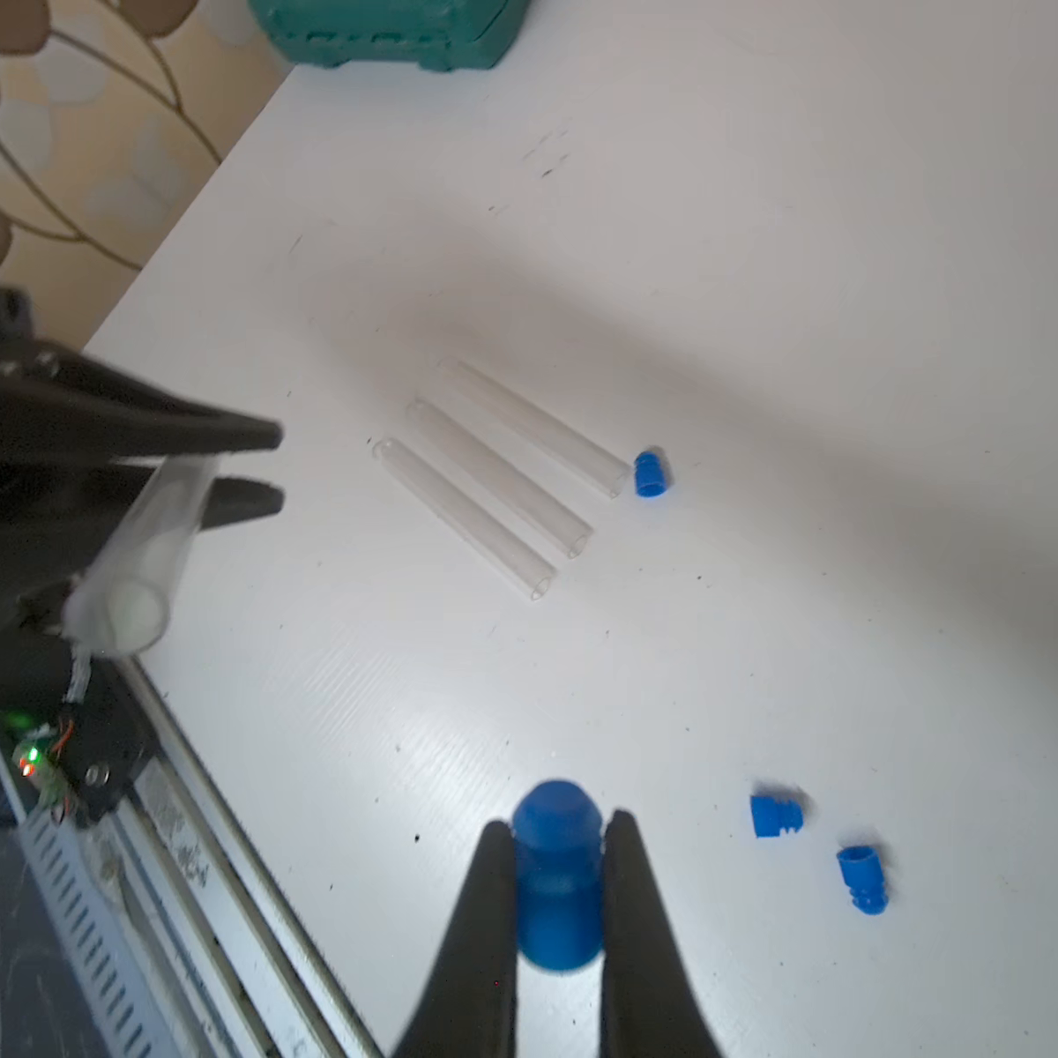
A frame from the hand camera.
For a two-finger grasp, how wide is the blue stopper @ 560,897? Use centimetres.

around 1.2 centimetres

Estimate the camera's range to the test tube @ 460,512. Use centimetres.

around 36.0 centimetres

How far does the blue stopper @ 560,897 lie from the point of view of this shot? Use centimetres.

around 8.4 centimetres

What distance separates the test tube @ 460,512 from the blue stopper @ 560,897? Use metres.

around 0.286 metres

